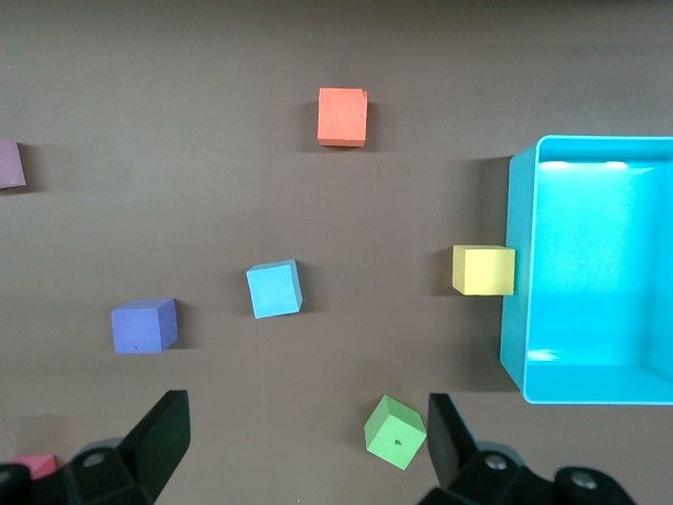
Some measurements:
depth to the tilted green block (centimeters)	54
the tilted green block width estimate (centimeters)	8
